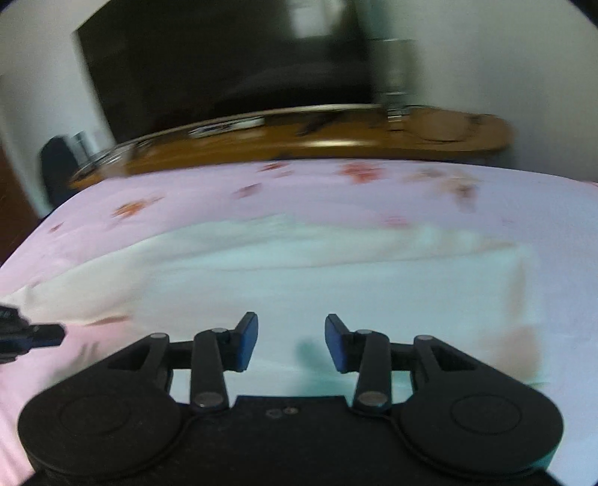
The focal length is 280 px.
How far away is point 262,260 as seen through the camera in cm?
27.1

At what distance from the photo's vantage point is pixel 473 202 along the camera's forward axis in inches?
11.51

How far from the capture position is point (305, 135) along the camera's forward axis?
75.6 centimetres

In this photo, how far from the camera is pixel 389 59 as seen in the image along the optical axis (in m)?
0.69

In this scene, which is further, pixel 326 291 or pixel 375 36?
pixel 375 36

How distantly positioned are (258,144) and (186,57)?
434 mm

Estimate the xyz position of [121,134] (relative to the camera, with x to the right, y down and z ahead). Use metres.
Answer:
(-0.776, -0.541, 1.013)

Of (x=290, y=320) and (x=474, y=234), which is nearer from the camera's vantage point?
(x=290, y=320)

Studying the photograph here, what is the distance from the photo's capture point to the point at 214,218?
0.35 meters

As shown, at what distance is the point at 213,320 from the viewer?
22.1 centimetres

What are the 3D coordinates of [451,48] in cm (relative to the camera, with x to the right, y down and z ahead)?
(57.2, -72.8, 66.3)

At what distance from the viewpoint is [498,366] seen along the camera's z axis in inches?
5.57

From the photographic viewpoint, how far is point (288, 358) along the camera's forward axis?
0.19 meters

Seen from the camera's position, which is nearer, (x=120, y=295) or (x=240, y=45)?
(x=120, y=295)

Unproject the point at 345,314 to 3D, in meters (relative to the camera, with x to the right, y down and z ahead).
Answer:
(0.041, 0.047, 0.207)

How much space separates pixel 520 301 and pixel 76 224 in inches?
27.16

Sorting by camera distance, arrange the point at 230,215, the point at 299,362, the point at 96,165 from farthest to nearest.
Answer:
the point at 96,165 > the point at 230,215 > the point at 299,362

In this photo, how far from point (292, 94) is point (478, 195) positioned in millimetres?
668

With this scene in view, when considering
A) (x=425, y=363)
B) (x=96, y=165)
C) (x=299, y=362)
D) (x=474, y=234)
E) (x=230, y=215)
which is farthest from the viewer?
(x=96, y=165)

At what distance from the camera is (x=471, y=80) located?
0.71 metres

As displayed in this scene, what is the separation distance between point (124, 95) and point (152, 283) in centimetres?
106.5

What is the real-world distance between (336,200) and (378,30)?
0.85m

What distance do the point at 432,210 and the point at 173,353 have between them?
0.30 meters
